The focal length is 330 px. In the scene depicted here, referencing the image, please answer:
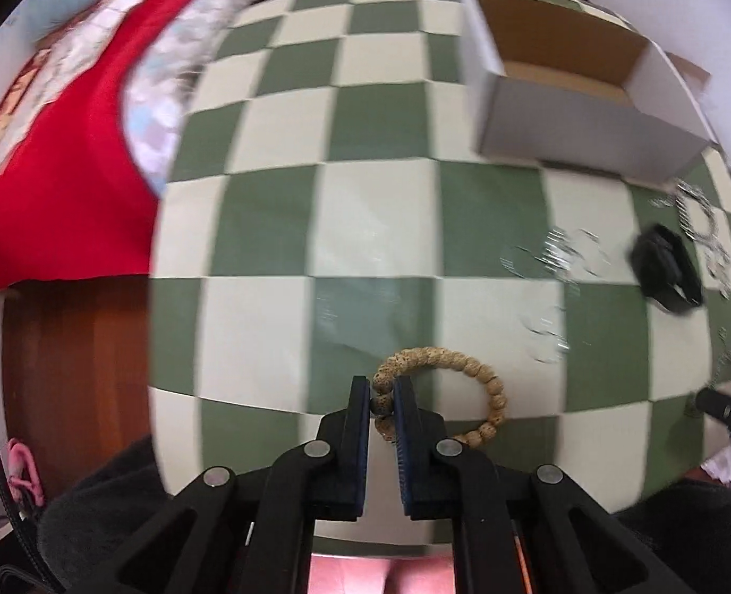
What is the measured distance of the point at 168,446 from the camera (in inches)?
7.00

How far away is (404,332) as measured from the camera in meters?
0.17

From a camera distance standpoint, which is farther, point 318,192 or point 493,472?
point 318,192

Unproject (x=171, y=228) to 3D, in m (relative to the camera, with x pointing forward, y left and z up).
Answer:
(0.209, 0.145, 0.051)

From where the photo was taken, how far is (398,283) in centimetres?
18.0

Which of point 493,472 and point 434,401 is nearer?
point 493,472

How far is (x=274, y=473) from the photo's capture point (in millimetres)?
63

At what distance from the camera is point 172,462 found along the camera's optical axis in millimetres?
175

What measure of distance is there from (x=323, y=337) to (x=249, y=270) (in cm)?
6.4

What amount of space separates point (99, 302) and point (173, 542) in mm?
999

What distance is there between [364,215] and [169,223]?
0.15 m

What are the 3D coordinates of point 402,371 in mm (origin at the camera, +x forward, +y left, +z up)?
(167, -19, -39)

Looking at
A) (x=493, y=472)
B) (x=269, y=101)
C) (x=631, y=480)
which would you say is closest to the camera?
(x=493, y=472)

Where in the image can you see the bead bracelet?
(443, 396)

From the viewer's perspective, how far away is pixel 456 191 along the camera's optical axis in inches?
7.33

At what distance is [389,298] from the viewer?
17.9 cm

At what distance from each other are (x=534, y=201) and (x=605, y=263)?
62 mm

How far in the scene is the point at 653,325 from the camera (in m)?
0.15
